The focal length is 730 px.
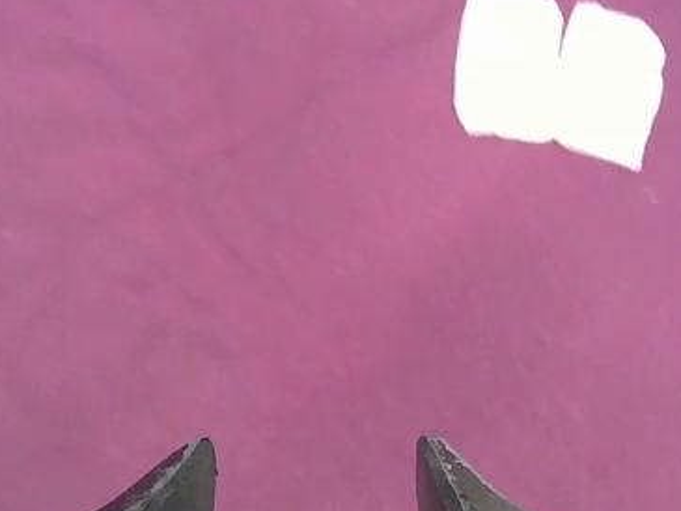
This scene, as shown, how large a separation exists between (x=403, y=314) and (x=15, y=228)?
17.0 centimetres

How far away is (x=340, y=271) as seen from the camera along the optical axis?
329mm

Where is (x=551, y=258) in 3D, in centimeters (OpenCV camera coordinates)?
(10.1, 0.2, 34.8)

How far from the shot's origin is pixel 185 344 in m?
0.311

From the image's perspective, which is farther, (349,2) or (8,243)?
(349,2)

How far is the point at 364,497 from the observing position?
312 millimetres

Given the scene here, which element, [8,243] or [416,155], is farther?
[416,155]

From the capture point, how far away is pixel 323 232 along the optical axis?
330mm

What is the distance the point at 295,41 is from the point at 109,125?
0.302 feet

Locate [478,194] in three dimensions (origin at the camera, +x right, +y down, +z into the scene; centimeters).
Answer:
(6.5, -2.8, 34.6)

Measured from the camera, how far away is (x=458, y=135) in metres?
0.350

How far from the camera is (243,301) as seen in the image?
31.9cm

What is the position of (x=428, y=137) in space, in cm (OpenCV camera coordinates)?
(4.1, -5.5, 34.7)

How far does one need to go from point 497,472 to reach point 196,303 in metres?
0.156

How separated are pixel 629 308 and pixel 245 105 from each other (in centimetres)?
20.6

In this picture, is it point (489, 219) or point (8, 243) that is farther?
point (489, 219)

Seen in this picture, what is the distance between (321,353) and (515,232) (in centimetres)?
11.0

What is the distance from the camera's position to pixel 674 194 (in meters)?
0.365

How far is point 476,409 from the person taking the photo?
328 millimetres

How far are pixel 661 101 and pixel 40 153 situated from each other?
29.8cm

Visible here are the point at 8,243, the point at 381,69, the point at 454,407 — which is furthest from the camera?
the point at 381,69

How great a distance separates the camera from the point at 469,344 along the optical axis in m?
0.333

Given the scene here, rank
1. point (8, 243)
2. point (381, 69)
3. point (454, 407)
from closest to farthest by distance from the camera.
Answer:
point (8, 243), point (454, 407), point (381, 69)
